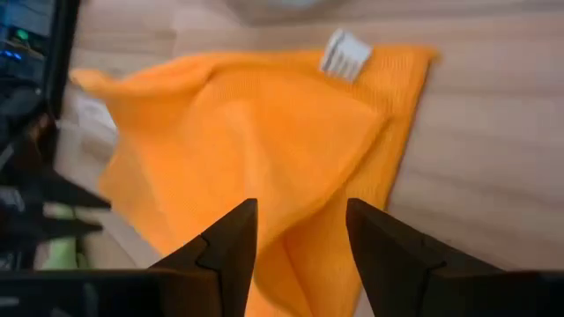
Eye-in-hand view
Of the pale wooden bench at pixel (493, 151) and the small white sewn-in label, the one in front from the camera's view is the pale wooden bench.
The z-distance from the camera to the soft yellow-orange microfiber towel is 175 mm.
The small white sewn-in label is roughly 22 mm across.
